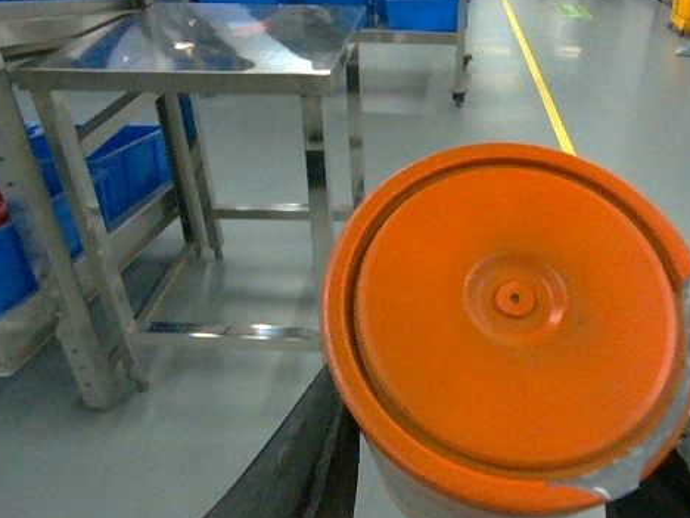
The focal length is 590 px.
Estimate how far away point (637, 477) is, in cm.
6.1
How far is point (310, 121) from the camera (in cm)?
103.5
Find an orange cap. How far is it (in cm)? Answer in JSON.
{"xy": [504, 326], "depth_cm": 6.6}
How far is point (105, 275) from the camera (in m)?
1.226
